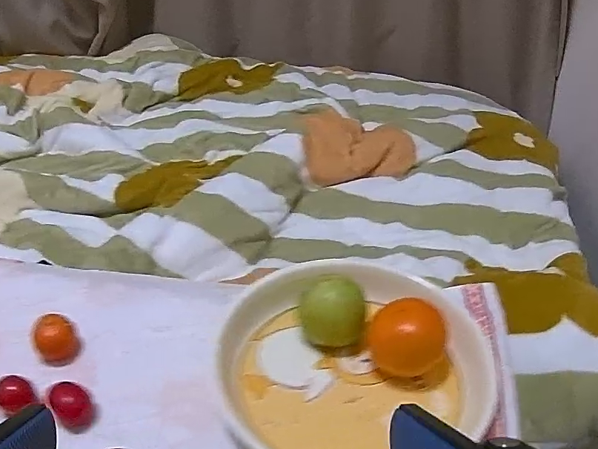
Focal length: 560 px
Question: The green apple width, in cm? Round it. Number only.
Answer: 5

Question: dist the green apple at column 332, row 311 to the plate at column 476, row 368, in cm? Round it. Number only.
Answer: 11

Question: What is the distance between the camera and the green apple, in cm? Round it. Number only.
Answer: 39

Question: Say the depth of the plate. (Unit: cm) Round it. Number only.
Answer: 36

